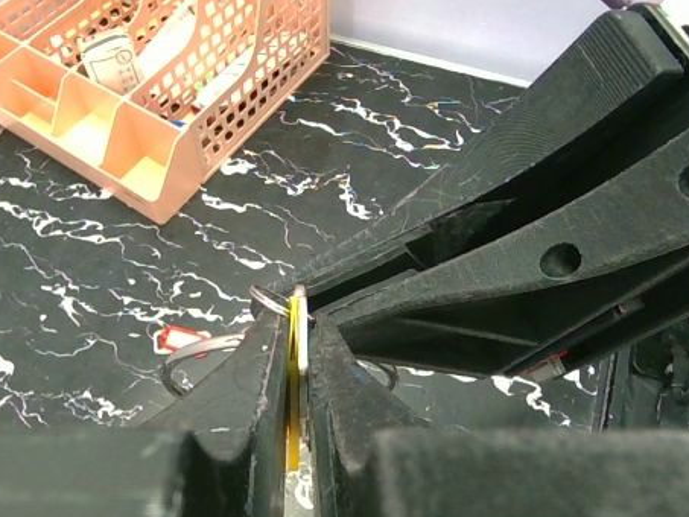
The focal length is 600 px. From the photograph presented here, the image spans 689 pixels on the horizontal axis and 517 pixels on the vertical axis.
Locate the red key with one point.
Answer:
(183,338)

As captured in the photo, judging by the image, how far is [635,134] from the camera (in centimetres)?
15.1

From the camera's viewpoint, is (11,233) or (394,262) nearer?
(394,262)

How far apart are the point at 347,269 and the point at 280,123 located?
564 millimetres

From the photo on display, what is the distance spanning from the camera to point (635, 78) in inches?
5.44

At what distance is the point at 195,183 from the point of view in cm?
63.6

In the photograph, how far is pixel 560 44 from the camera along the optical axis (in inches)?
28.71

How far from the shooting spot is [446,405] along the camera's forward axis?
0.53m

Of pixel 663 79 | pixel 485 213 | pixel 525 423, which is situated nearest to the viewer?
pixel 663 79

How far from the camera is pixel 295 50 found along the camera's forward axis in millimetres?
689

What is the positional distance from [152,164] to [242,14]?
206 mm

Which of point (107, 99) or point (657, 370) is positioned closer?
point (657, 370)

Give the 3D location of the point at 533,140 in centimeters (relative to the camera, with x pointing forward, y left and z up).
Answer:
(15.2, -4.7, 3.0)

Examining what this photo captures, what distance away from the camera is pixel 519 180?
0.511 ft

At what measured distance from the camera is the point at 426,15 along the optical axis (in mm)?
752

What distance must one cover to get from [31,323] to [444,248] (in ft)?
1.69

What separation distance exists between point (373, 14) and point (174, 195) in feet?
1.22

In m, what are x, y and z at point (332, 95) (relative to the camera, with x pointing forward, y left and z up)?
(0.722, 0.016, 0.199)
